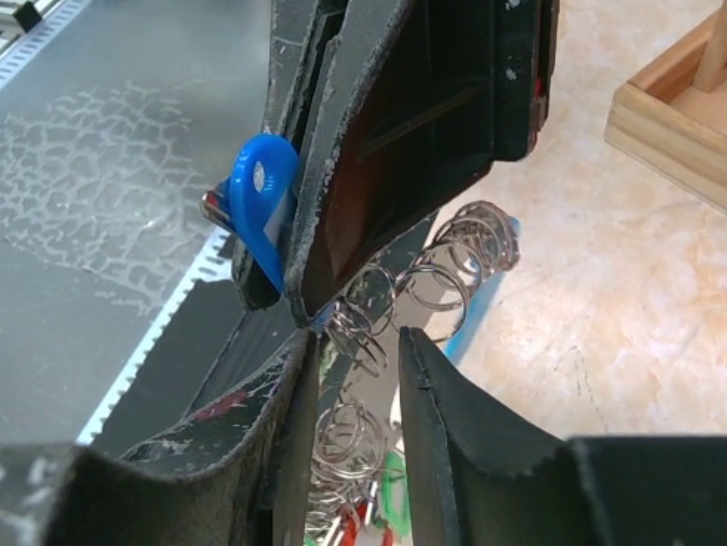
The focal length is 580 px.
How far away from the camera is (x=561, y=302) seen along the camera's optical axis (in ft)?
1.339

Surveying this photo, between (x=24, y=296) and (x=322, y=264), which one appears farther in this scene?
(x=24, y=296)

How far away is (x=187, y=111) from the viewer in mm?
564

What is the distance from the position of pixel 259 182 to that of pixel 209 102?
507 mm

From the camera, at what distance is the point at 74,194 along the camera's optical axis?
0.526 meters

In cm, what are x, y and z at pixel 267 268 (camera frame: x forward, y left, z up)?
(10.9, 1.8, 0.1)

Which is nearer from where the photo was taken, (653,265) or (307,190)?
(307,190)

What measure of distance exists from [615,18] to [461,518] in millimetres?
606

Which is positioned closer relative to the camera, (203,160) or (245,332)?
(245,332)

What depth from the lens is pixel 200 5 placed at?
0.658 meters

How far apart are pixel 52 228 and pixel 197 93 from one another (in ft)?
0.616

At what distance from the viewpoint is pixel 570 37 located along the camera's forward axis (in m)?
0.550

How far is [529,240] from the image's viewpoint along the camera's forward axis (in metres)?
0.439

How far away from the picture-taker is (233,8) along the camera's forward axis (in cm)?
64.7

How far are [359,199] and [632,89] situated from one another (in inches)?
15.33

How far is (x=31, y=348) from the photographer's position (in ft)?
1.469

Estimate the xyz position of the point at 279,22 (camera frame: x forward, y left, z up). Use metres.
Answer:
(0.120, 0.018, 0.052)

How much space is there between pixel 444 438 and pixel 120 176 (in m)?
0.515

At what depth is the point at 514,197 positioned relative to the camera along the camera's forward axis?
46.2 centimetres

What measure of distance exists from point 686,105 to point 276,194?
0.488 meters

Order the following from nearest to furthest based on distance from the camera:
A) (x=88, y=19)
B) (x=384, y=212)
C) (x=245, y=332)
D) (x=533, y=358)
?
(x=384, y=212), (x=533, y=358), (x=245, y=332), (x=88, y=19)

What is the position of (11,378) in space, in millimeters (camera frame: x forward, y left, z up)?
(437, 263, -78)

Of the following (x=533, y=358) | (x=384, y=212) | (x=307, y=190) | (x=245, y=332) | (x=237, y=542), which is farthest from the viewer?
(x=245, y=332)
